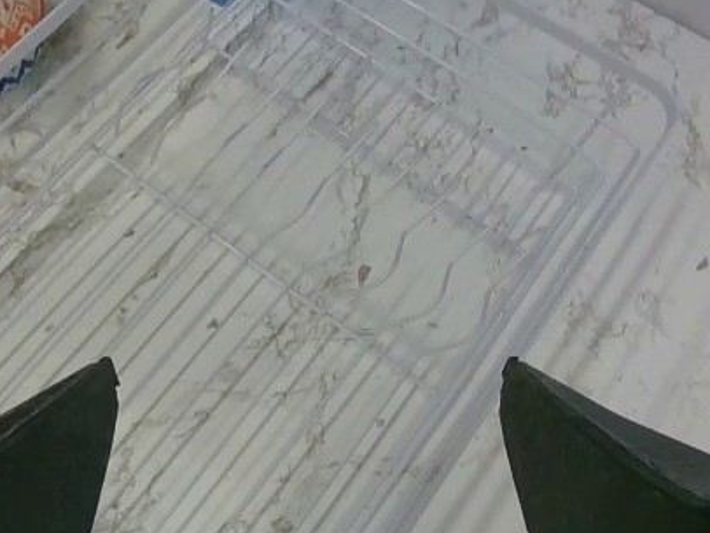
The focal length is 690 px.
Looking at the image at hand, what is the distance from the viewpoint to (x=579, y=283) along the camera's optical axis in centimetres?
45.8

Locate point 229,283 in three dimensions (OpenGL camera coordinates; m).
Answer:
(-0.080, -0.011, -0.436)

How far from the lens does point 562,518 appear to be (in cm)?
11.5

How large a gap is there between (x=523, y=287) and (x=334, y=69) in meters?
0.208

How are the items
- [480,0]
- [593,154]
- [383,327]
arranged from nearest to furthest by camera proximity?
[383,327], [593,154], [480,0]

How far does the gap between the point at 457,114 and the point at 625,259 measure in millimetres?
153

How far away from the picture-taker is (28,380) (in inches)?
15.80

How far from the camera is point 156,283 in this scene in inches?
16.99

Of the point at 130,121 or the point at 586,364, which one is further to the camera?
the point at 130,121

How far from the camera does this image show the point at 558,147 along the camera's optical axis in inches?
19.53

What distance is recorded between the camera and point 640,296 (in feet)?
1.503

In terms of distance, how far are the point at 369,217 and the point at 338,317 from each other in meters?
0.074

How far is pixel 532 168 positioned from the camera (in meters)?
0.487

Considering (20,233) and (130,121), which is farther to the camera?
(130,121)

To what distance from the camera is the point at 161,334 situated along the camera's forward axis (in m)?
0.419

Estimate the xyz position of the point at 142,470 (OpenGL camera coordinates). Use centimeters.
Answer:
(-12.4, -11.9, -38.8)

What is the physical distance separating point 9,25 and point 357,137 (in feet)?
0.860

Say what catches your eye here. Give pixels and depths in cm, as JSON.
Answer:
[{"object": "dish rack", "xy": [284, 217], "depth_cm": 45.7}]
